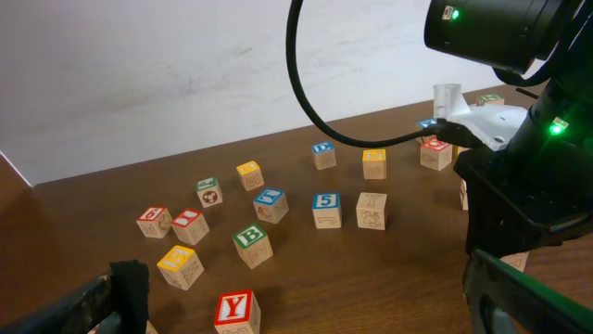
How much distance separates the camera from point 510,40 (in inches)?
5.82

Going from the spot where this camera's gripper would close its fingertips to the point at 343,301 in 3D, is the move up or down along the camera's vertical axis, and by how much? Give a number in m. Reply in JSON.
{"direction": "down", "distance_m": 0.087}

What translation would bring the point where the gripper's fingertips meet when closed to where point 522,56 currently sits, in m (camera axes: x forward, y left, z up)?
(0.052, -0.113, 0.089)

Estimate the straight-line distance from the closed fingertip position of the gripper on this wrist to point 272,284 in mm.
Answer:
224

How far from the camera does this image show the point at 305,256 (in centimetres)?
32.5

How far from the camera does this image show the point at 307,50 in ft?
1.803

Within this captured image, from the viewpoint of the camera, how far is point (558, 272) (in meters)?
0.254

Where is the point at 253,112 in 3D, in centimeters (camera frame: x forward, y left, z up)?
(59.9, 8.7, 10.9)

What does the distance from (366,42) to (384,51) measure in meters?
0.041

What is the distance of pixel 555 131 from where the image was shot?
0.160m

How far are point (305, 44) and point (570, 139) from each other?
45.9 cm

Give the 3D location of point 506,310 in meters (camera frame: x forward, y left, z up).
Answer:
(0.068, -0.048, -0.033)

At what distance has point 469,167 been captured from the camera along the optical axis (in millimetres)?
199

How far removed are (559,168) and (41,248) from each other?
1.954 feet

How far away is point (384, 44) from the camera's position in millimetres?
555

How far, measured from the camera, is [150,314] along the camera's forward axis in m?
0.089

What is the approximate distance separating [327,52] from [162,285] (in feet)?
1.501

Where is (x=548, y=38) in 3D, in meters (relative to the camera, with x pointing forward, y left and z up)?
(0.139, -0.118, 0.060)

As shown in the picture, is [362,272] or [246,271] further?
[246,271]

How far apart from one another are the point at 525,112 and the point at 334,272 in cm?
21.4

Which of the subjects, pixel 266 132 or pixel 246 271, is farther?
pixel 266 132

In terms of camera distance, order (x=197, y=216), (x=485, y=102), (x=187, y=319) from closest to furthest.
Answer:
(x=187, y=319), (x=197, y=216), (x=485, y=102)

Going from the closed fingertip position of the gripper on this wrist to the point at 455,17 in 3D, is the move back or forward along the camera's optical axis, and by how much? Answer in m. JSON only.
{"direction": "forward", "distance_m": 0.063}

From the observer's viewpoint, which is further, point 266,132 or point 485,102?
point 266,132

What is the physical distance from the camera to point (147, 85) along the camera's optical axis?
557mm

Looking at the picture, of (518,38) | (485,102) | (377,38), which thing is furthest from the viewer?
(377,38)

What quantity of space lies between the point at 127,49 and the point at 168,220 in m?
0.327
